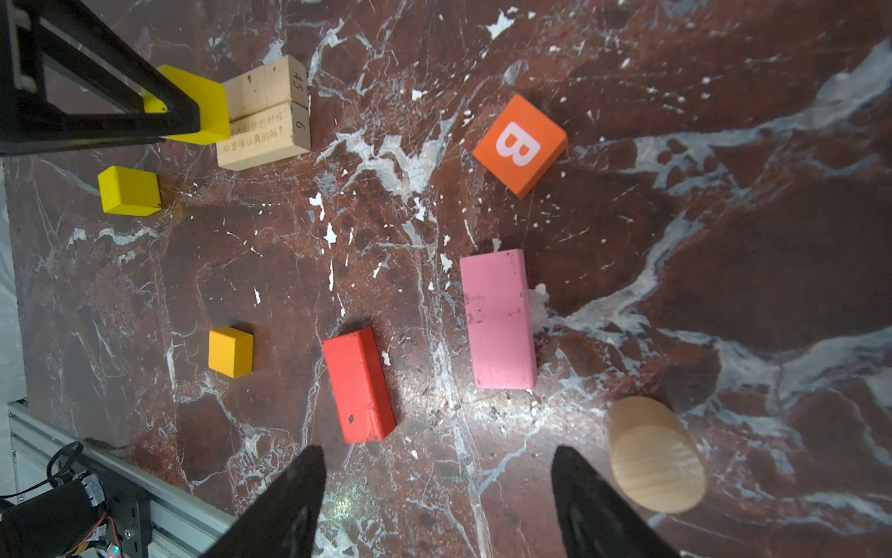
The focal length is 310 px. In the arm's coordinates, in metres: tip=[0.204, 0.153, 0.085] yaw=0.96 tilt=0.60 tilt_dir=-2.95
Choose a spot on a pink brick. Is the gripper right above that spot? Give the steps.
Pink brick: pixel (500, 319)
Going straight down, the gripper lands at: (489, 385)
Offset right in the image: about 0.005 m
Offset up in the image: about 0.030 m
Image right, in the arm's axes = (cos(yaw), sin(yaw)) = (cos(0.96), sin(0.96)) = (0.574, 0.819)
Image up, in the arm's axes = (-sin(yaw), cos(yaw)) = (-0.819, 0.574)
Move = offset right * image right + offset up * image up = 0.005 * (0.574, 0.819) + 0.030 * (-0.819, 0.574) = (-0.022, 0.021) m
Goal = tip + move = (0.204, 0.153) + (-0.022, 0.021) = (0.182, 0.174) m
Distance to move = sqrt((-0.022)^2 + 0.021^2) = 0.030 m
Lined up (within 0.02 m)? 0.030 >= 0.02, so no
